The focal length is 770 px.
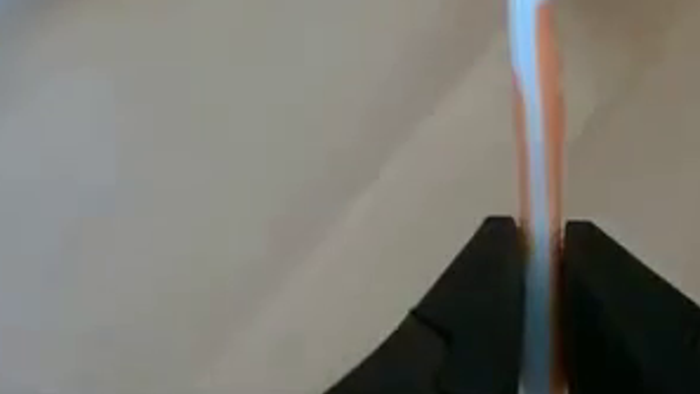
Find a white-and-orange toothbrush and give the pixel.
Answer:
(540, 20)

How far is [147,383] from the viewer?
8.34 inches

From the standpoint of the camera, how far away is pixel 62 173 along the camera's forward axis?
225 millimetres

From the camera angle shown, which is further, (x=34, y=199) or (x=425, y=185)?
(x=425, y=185)

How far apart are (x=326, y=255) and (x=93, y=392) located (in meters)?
0.070

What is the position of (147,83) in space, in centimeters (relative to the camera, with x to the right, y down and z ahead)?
(-6.0, -3.5, 23.9)

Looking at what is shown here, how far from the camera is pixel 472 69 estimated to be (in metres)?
0.266

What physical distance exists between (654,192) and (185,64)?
6.59 inches

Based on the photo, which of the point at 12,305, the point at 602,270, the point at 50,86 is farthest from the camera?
the point at 50,86

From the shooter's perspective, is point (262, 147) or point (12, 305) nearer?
point (12, 305)

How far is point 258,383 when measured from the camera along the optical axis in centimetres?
21.7

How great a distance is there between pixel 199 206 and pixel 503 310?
0.539ft

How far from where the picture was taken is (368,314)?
23.0 centimetres

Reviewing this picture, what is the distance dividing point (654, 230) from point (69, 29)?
0.664 feet

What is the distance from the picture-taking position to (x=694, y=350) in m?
0.065

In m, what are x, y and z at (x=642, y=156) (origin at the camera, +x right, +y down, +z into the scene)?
(0.108, -0.014, 0.270)

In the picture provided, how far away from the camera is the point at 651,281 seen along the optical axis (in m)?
0.081

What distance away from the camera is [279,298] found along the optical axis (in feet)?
0.742
